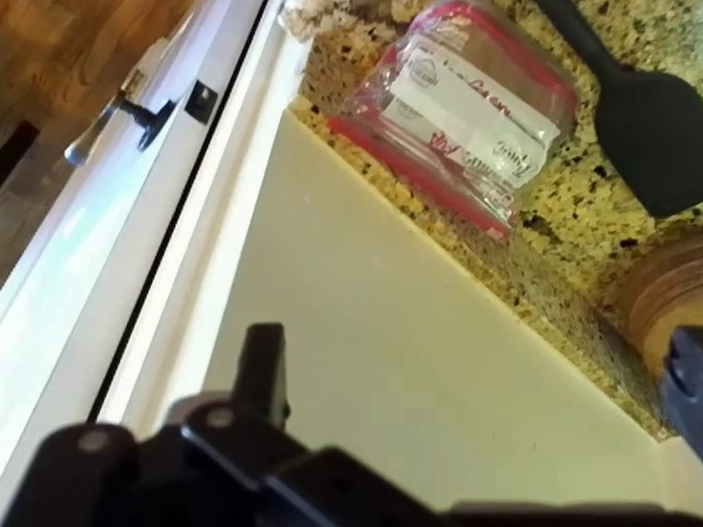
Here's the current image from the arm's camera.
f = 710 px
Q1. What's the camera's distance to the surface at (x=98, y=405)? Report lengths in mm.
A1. About 479 millimetres.

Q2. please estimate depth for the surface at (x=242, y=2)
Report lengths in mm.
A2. About 882 millimetres.

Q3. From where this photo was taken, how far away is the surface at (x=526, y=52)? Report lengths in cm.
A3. About 61.4 centimetres.

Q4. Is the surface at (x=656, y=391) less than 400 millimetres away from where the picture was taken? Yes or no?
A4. No.

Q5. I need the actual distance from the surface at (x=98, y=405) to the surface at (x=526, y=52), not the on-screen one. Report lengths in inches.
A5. About 17.6 inches.

